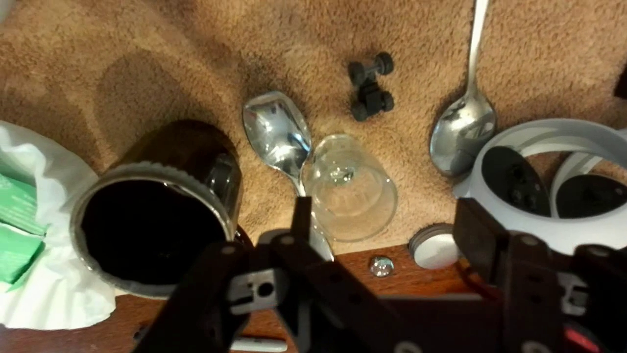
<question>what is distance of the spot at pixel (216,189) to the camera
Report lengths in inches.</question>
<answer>6.8 inches.</answer>
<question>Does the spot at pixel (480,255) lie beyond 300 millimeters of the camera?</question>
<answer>Nope.</answer>
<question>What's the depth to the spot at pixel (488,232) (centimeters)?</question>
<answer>13.3 centimeters.</answer>
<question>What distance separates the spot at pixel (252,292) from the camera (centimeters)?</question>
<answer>11.4 centimeters.</answer>
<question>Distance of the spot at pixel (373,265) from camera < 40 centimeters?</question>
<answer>Yep.</answer>
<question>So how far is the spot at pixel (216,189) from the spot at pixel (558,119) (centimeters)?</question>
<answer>21.7 centimeters.</answer>
